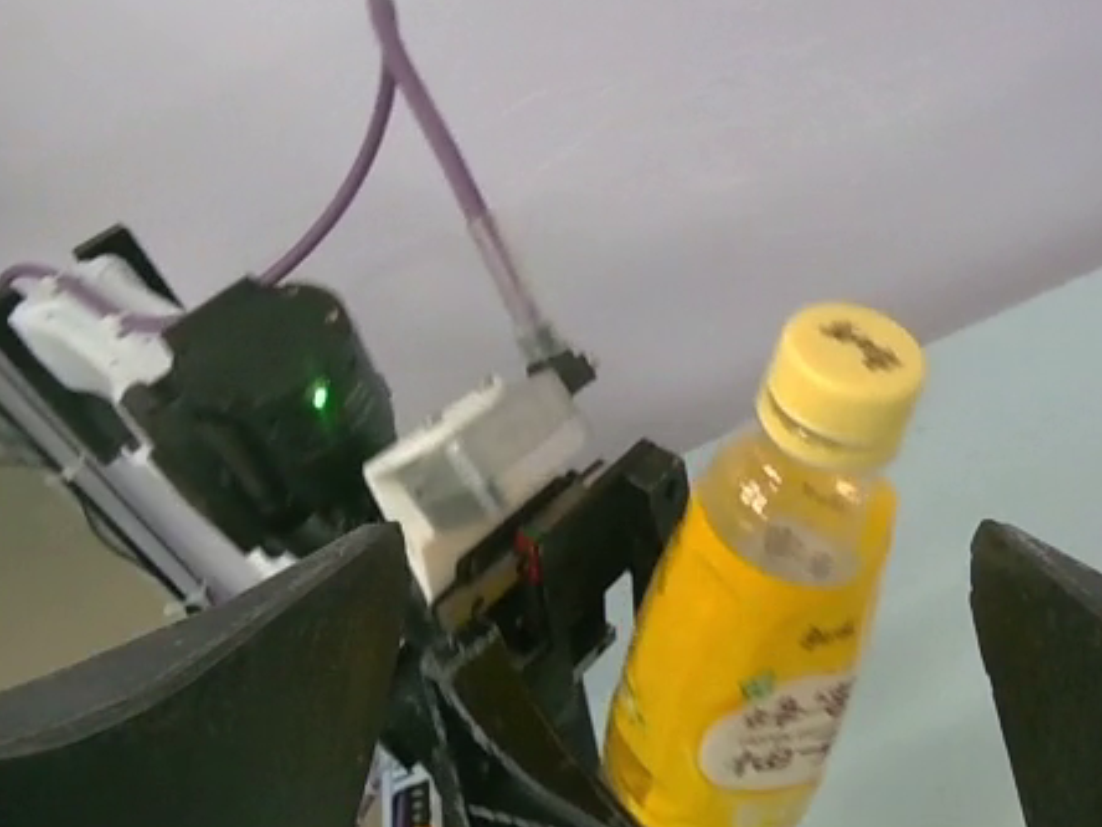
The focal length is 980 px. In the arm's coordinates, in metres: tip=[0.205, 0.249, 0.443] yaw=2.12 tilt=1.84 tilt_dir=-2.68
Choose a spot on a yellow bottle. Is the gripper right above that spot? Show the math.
Yellow bottle: pixel (745, 651)
Going straight down, the gripper lands: below the image
Gap right in the image: about -0.009 m
Gap up in the image: about 0.042 m
Image right, in the arm's axes = (cos(yaw), sin(yaw)) = (cos(2.12), sin(2.12)) = (-0.522, 0.853)
Image up, in the arm's axes = (-sin(yaw), cos(yaw)) = (-0.853, -0.522)
Move = gap right * image right + gap up * image up = -0.009 * (-0.522, 0.853) + 0.042 * (-0.853, -0.522) = (-0.031, -0.030) m
Target = tip + move = (0.205, 0.249) + (-0.031, -0.030) = (0.174, 0.219) m
Length of the move = sqrt((-0.031)^2 + (-0.030)^2) = 0.043 m
Lined up (within 0.02 m)? 0.043 >= 0.02, so no
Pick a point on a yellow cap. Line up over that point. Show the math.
Yellow cap: pixel (840, 391)
Going straight down, the gripper lands: below the image
Gap right in the image: about 0.028 m
Gap up in the image: about 0.038 m
Image right, in the arm's axes = (cos(yaw), sin(yaw)) = (cos(2.12), sin(2.12)) = (-0.522, 0.853)
Image up, in the arm's axes = (-sin(yaw), cos(yaw)) = (-0.853, -0.522)
Move = gap right * image right + gap up * image up = 0.028 * (-0.522, 0.853) + 0.038 * (-0.853, -0.522) = (-0.047, 0.004) m
Target = tip + move = (0.205, 0.249) + (-0.047, 0.004) = (0.158, 0.253) m
Length of the move = sqrt((-0.047)^2 + 0.004^2) = 0.047 m
Lined up before moving (within 0.02 m)? 0.047 >= 0.02, so no
